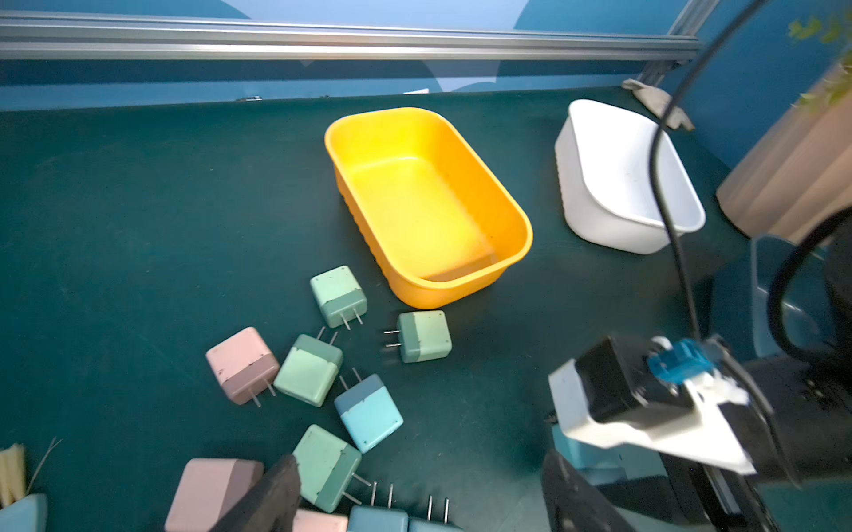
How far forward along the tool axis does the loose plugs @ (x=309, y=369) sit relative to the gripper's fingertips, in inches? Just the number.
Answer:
4.9
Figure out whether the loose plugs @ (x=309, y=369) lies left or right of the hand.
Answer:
left
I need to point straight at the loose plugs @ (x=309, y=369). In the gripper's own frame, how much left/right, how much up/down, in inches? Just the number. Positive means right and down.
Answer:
(-3.6, 3.2)
